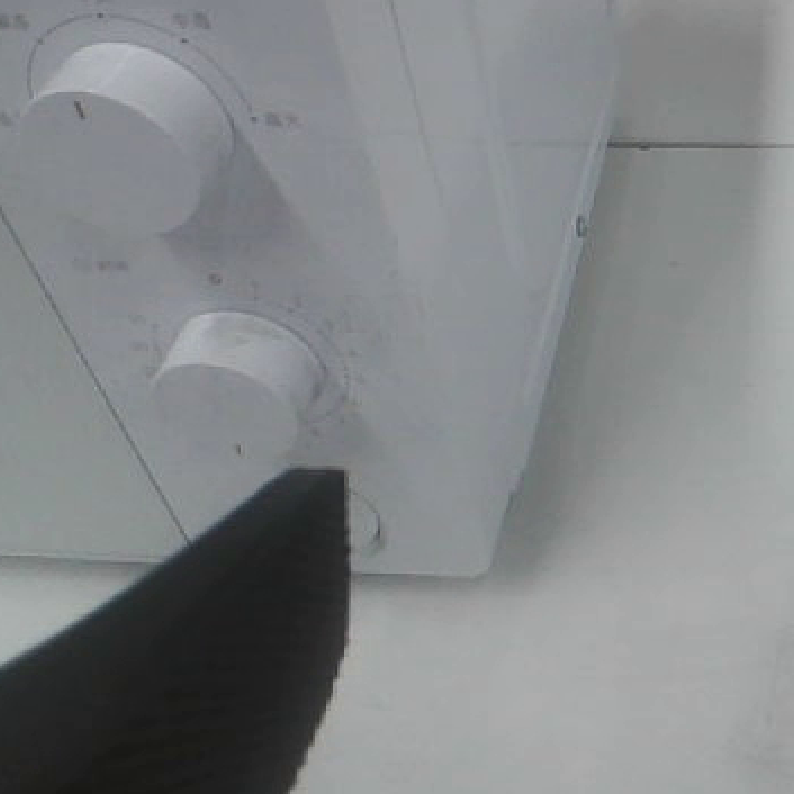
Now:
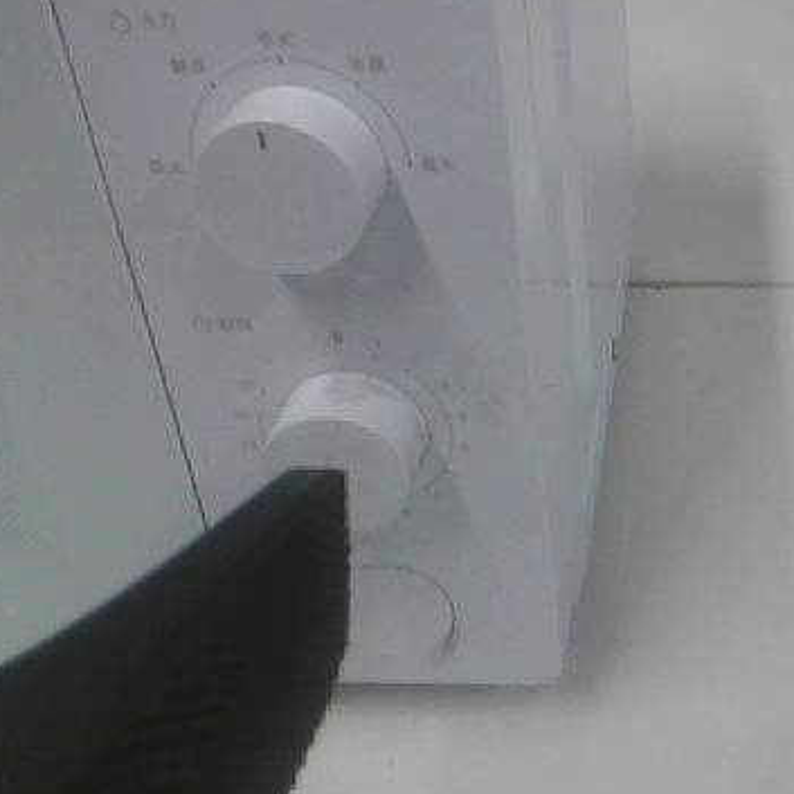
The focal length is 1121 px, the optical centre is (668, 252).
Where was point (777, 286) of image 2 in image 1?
[765, 147]
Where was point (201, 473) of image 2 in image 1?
[112, 393]
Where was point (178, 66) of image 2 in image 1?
[1, 22]
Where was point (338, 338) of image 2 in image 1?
[216, 281]
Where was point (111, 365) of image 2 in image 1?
[6, 298]
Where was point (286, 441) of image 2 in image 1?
[173, 381]
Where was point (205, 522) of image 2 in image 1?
[130, 443]
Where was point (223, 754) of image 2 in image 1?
on the gripper
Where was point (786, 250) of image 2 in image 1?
[781, 105]
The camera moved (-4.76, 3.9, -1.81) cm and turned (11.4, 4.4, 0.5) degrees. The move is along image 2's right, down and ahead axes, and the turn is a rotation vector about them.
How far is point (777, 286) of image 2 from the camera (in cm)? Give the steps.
Same point in image 1: (765, 147)
Lens distortion: small
Corrected for the turn = (765, 147) rotated by (-11.4, -4.4, -0.5) degrees = (679, 370)
Shift in x = 679 - 777 = -98 px
Pixels from centre = 679 - 668 = 11 px
Depth = (focal length * move right - pixels from centre * move ahead) / shift = (1121 * (-4.76) - 11 * (-1.81)) / (-98) = (-5335.96 - (-19.91)) / (-98) = -5316.05 / (-98) = 54.2 cm
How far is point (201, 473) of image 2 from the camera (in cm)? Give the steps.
Same point in image 1: (112, 393)
Lens distortion: small
Corrected for the turn = (112, 393) rotated by (-11.4, -4.4, -0.5) degrees = (-28, 646)
Shift in x = -28 - 201 = -229 px
Pixels from centre = -28 - 668 = -696 px
Depth = (focal length * move right - pixels from centre * move ahead) / shift = (1121 * (-4.76) - (-696) * (-1.81)) / (-229) = (-5335.96 - 1259.76) / (-229) = -6595.72 / (-229) = 28.8 cm
